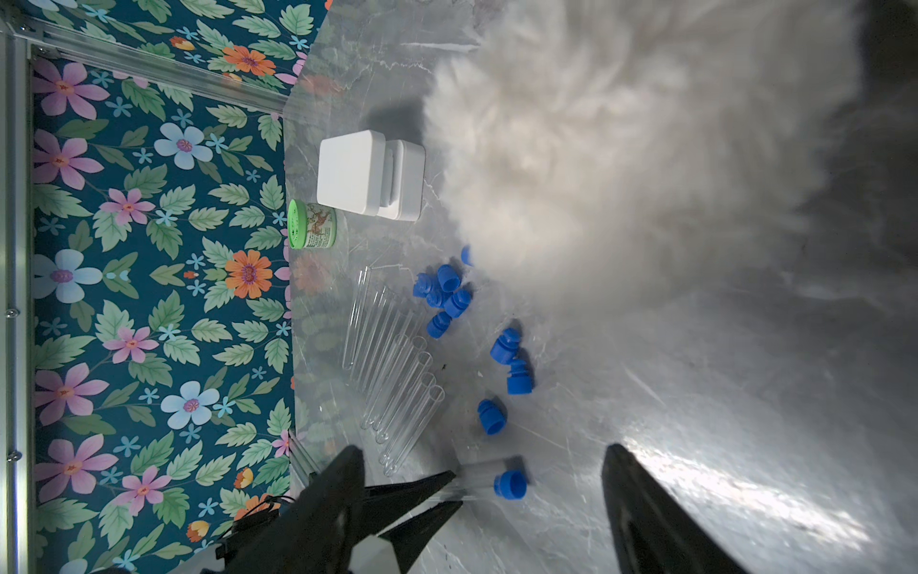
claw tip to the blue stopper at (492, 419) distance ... 0.135 meters
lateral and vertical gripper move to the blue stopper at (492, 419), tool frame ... right by 0.012 meters, then down by 0.093 meters
